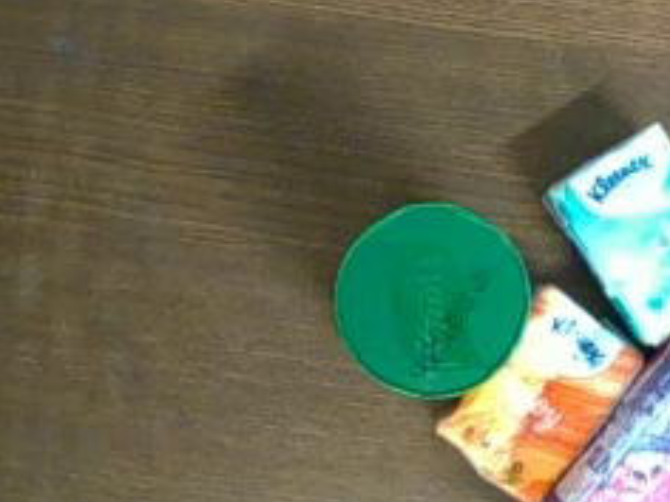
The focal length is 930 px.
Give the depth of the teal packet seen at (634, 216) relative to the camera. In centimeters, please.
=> around 36.0 cm
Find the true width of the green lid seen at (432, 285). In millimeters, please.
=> around 64 mm
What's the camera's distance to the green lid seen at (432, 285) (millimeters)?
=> around 310 mm
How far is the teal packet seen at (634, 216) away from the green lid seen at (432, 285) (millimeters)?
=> around 101 mm
